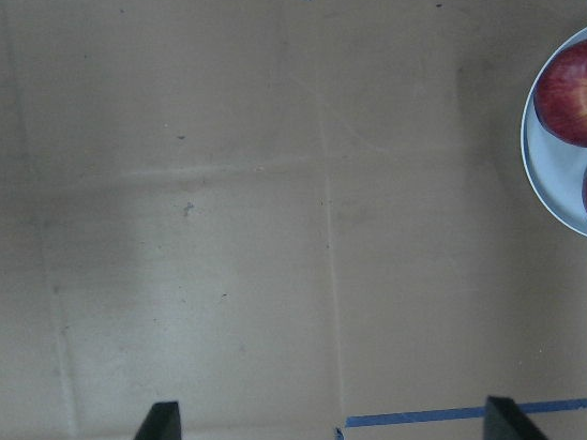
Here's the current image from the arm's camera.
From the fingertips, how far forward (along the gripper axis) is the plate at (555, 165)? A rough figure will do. 27 cm.
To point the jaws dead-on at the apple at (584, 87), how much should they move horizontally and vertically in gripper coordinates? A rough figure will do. 19 cm right, then 14 cm up.
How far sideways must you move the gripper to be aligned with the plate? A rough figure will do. 21 cm right.
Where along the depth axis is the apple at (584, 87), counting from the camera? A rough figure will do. 35 cm.
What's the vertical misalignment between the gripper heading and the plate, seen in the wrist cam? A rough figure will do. 9 cm up.
